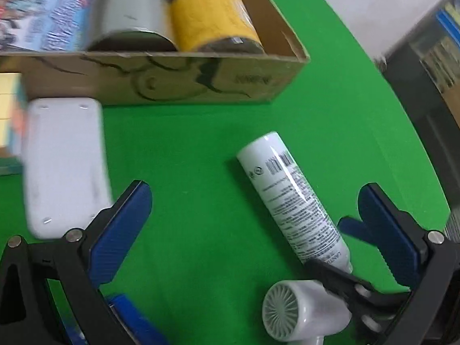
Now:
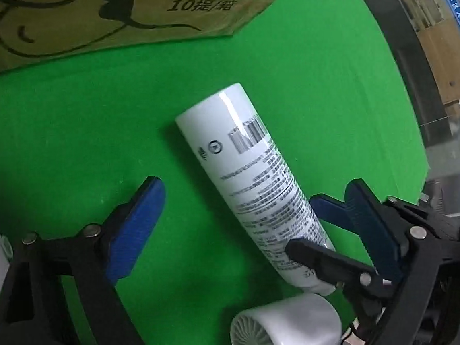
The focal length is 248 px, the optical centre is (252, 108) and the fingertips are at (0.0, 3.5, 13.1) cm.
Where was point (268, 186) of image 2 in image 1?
[291, 195]
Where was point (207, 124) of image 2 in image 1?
[254, 156]
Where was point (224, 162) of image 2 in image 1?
[264, 180]
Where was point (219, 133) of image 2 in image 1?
[260, 162]
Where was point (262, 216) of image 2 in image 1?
[287, 216]
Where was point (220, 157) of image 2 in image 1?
[261, 177]
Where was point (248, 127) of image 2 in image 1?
[280, 158]
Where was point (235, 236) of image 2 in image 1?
[271, 231]
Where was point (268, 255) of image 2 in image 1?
[293, 247]
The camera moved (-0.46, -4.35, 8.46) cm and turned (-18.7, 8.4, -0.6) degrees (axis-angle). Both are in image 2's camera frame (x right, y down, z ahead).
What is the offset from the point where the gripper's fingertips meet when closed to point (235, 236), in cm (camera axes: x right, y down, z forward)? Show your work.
In image 1: (271, 231)
Lens distortion: large, but it mostly cancels out here
Corrected for the turn = (271, 231) rotated by (18.7, -8.4, 0.6) degrees = (233, 141)
Parallax in y = 141 - 236 = -95 px
Pixels from centre = 141 - 108 = 33 px
Depth = (focal length · move down - pixels from centre · move ahead) / parallax = (248 · (-4.35) - 33 · 8.46) / (-95) = (-1078.8 - 279.18) / (-95) = -1357.98 / (-95) = 14.3 cm
Right of the camera ≈ -1.1 cm
Down from the camera ≈ 8.2 cm
Offset = (right, down, depth) - fingertips = (-1.1, 8.2, 14.3) - (0.0, 3.5, 13.1) = (-1.1, 4.7, 1.2) cm
Is that point where the fingertips would close? no
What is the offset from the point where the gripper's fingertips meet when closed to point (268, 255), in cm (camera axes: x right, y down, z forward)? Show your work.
In image 1: (293, 247)
Lens distortion: large, but it mostly cancels out here
Corrected for the turn = (293, 247) rotated by (18.7, -8.4, 0.6) degrees = (253, 153)
Parallax in y = 153 - 255 = -102 px
Pixels from centre = 153 - 108 = 45 px
Depth = (focal length · move down - pixels from centre · move ahead) / parallax = (248 · (-4.35) - 45 · 8.46) / (-102) = (-1078.8 - 380.7) / (-102) = -1459.5 / (-102) = 14.3 cm
Right of the camera ≈ 1.0 cm
Down from the camera ≈ 9.7 cm
Offset = (right, down, depth) - fingertips = (1.0, 9.7, 14.3) - (0.0, 3.5, 13.1) = (1.0, 6.2, 1.2) cm
Is that point where the fingertips would close? no
